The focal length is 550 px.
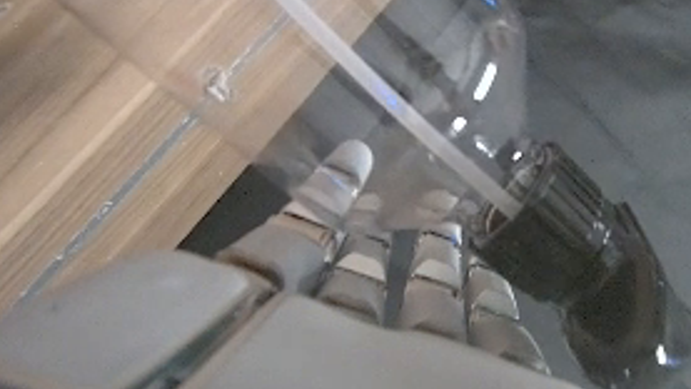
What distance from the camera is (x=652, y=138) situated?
0.66 m

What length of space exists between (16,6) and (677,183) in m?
0.71

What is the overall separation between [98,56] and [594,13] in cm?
61.1

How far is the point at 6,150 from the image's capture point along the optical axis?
8.87 inches

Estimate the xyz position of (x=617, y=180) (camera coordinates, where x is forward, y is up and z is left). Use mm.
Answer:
(657, 17, -349)

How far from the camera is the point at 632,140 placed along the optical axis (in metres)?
0.66

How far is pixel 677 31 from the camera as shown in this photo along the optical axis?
2.172ft

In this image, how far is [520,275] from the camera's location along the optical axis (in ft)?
0.38

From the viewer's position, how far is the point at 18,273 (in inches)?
12.38

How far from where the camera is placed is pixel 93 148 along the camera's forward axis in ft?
0.92

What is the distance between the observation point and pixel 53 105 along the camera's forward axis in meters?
0.23

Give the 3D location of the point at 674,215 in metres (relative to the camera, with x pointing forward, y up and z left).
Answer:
(0.660, -0.026, -0.439)

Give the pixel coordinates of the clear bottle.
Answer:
(303, 56)

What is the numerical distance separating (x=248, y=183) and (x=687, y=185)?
55.1cm
